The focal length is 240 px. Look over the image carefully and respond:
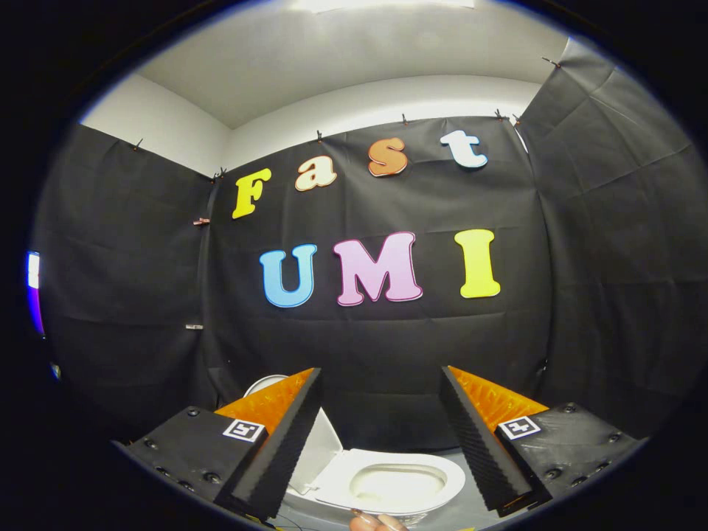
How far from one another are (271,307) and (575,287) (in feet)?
4.440

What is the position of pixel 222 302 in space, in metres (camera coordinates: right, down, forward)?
(-0.794, 0.245, 1.244)

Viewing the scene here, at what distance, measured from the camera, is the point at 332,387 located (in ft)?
3.198

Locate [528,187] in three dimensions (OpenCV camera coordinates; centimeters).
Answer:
(75.3, -40.7, 78.2)

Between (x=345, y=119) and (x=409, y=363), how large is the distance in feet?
5.428

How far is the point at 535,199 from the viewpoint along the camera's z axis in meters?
0.766

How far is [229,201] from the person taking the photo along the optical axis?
1345mm

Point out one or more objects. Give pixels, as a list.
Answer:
- pale ceiling (347, 59)
- lid (318, 450)
- toilet (340, 509)

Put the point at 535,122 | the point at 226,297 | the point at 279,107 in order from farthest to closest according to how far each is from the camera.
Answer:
the point at 279,107, the point at 226,297, the point at 535,122

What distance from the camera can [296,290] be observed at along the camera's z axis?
3.571 feet

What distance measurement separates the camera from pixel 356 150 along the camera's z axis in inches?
43.66

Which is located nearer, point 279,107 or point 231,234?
point 231,234

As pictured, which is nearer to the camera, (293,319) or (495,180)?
(495,180)

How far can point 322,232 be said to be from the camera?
1.089 metres

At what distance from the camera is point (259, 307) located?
1145 mm

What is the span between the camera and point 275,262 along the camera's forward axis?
1147mm

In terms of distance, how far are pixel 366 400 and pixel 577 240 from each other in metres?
1.171

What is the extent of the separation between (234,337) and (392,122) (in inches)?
64.52
